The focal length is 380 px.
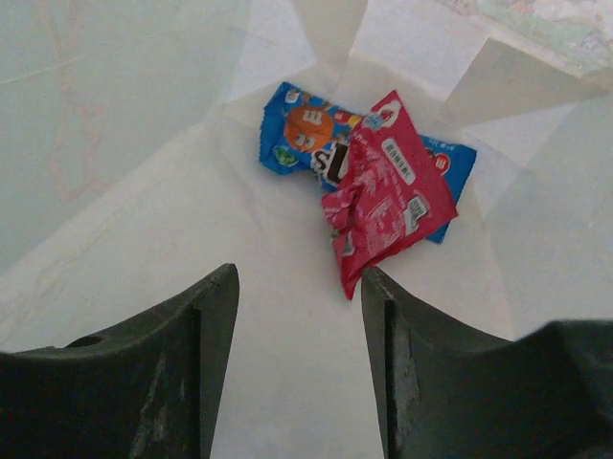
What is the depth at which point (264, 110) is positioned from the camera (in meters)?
0.259

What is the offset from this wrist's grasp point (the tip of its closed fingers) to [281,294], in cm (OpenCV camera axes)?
(-1.4, 1.8, 4.3)

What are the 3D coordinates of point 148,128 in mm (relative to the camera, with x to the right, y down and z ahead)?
(-100, -60, 228)

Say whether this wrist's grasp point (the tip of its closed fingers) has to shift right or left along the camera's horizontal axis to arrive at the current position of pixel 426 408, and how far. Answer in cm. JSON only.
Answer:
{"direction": "right", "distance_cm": 2.3}

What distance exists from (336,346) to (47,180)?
0.170 metres

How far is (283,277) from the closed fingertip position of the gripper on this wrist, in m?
0.052

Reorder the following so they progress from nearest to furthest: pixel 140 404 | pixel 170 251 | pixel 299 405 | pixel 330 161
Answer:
1. pixel 140 404
2. pixel 299 405
3. pixel 170 251
4. pixel 330 161

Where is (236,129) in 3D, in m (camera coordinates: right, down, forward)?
(-0.051, -0.064, 0.249)

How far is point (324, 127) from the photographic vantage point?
0.860ft

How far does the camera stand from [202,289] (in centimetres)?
11.3

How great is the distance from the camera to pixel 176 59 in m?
0.271

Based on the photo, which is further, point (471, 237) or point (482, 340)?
point (471, 237)

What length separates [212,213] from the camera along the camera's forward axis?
0.681 ft

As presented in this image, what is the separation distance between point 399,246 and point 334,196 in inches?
1.95

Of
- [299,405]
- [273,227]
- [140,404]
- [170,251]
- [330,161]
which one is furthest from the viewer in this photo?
[330,161]

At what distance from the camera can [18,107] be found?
21.0 centimetres

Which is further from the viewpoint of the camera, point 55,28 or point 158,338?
point 55,28

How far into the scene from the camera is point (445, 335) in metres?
0.077

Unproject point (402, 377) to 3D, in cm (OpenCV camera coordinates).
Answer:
(2.0, 3.4, 8.4)

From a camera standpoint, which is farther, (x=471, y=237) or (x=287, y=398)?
(x=471, y=237)

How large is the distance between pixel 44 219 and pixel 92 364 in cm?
16.2

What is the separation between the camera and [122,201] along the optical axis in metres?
0.196

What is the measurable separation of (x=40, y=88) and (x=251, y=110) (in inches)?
4.96

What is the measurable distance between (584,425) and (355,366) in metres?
0.157

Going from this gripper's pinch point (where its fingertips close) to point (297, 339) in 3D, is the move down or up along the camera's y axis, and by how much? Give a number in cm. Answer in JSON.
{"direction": "down", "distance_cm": 3.8}

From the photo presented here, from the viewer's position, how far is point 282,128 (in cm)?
25.5

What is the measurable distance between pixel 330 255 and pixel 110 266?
0.368 ft
